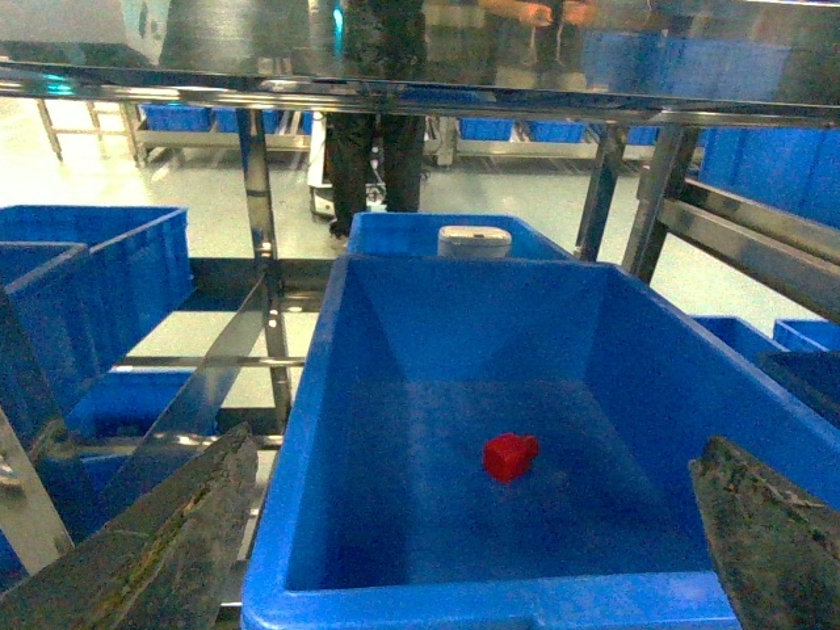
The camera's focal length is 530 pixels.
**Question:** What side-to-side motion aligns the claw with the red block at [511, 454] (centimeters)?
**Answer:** The lateral move that lines the hand up with the red block at [511, 454] is 7.1 centimeters right.

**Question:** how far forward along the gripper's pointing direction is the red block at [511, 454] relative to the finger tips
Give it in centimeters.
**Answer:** In the gripper's forward direction, the gap from the tips to the red block at [511, 454] measures 31.5 centimeters.

